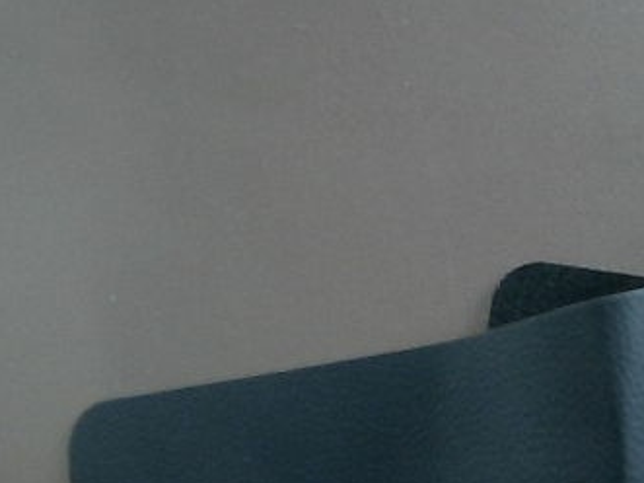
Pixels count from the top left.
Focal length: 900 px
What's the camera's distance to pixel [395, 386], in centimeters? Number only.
21.0
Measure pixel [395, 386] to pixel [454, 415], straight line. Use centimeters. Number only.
1.6
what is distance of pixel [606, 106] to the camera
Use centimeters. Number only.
19.9
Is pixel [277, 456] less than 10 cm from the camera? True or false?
False
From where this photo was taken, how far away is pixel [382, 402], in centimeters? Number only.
21.1
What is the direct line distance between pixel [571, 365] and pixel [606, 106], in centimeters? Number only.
6.0
